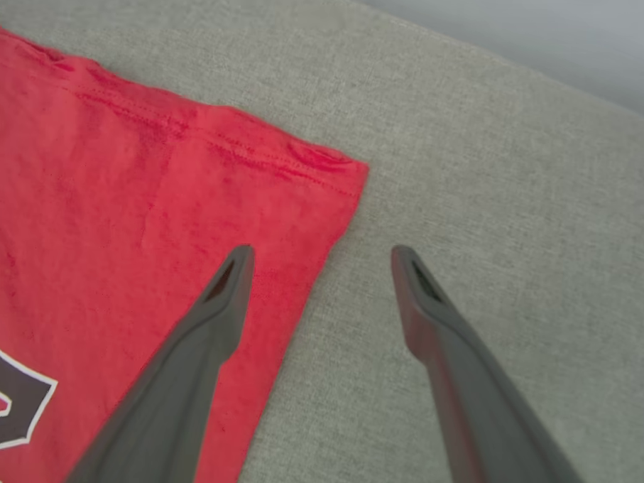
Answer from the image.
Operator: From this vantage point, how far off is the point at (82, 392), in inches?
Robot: 6.3 inches
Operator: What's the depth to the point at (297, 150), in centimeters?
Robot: 17.2 centimeters
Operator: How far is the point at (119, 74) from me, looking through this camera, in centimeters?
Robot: 17.6 centimeters
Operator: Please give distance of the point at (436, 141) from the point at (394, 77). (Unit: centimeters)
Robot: 4.1 centimeters
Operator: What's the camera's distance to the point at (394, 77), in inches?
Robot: 7.2 inches
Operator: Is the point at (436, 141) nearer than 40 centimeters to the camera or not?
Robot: yep
